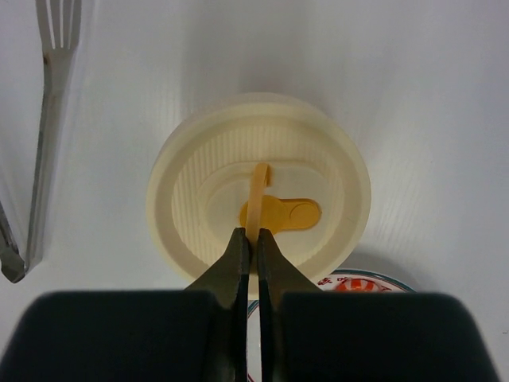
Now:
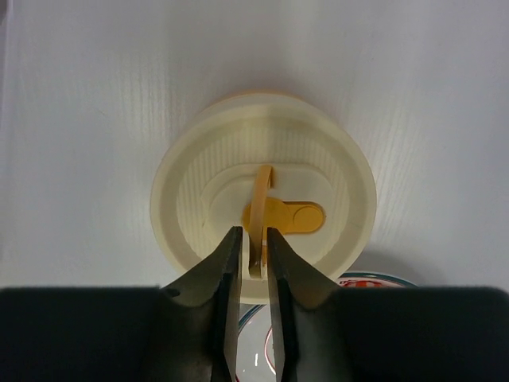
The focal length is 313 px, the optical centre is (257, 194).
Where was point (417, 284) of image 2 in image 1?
[409, 286]
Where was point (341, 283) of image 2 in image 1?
[335, 281]
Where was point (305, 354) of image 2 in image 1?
on the gripper
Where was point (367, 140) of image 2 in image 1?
[364, 150]
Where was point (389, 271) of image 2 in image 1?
[384, 272]
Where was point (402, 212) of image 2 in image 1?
[396, 217]
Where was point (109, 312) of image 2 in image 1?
on the gripper
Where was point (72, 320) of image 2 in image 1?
on the gripper
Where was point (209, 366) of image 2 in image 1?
on the gripper
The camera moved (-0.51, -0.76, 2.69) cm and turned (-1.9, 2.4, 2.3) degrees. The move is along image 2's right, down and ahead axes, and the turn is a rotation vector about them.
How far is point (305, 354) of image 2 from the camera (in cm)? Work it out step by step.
In image 1: it moves with the camera, so can't triangulate
Depth by eye ≈ 5.3 cm
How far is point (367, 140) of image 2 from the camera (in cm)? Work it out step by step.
In image 1: (364, 150)
Lens distortion: small
Corrected for the turn = (364, 150) rotated by (1.9, -2.4, -2.3) degrees = (348, 136)
Parallax in x = 348 - 367 = -19 px
Pixels from centre = 348 - 257 = 91 px
Depth = (focal length · move right - pixels from centre · move ahead) / parallax = (313 · (-0.51) - 91 · 2.69) / (-19) = (-159.63 - 244.79) / (-19) = -404.42 / (-19) = 21.3 cm
